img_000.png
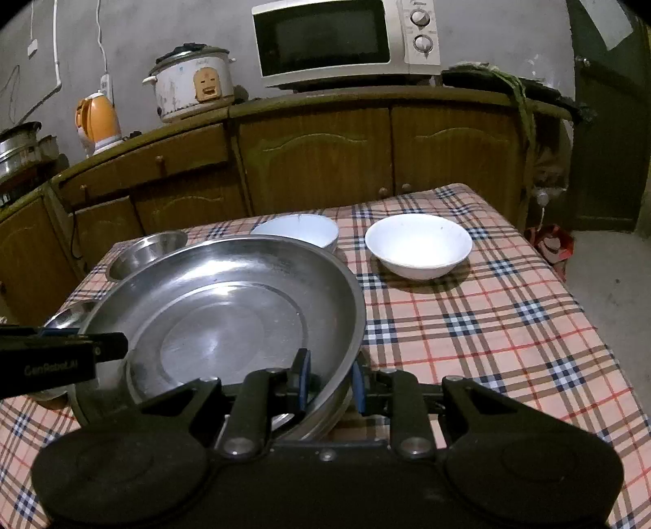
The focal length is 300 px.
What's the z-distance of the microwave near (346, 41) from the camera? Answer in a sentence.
In this image, the depth of the microwave near (346, 41) is roughly 57.7 centimeters.
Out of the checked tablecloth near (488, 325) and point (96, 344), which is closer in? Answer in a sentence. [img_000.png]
In the comparison between the checked tablecloth near (488, 325) and point (96, 344), the closer to the camera is point (96, 344).
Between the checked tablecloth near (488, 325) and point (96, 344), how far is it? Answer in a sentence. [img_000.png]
The Euclidean distance from point (96, 344) to the checked tablecloth near (488, 325) measures 38.0 centimeters.
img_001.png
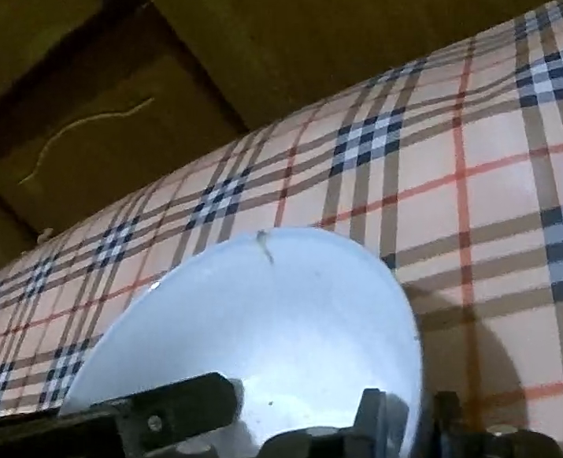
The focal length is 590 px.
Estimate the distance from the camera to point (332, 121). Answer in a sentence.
The camera depth at point (332, 121) is 33.7 centimeters.
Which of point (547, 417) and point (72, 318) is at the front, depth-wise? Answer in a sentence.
Of point (547, 417) and point (72, 318), the one in front from the camera's view is point (547, 417).
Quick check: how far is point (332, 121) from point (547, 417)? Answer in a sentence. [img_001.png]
The real-world distance between point (332, 121) and point (547, 417) is approximately 22.4 centimeters.
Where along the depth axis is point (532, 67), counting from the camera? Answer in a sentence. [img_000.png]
Looking through the camera, point (532, 67) is about 72.6 centimeters away.
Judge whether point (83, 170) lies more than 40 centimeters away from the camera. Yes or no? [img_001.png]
yes
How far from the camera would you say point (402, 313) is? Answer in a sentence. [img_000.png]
The depth of point (402, 313) is 36.9 centimeters.
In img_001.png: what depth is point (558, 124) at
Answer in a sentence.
Point (558, 124) has a depth from the camera of 22.4 centimeters.
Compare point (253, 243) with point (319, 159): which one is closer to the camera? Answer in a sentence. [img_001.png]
Point (253, 243) and point (319, 159) differ in depth, and the closer of them is point (253, 243).
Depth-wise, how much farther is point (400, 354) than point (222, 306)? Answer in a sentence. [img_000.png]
How much farther point (400, 354) is than point (222, 306) from the camera: 9.1 centimeters.
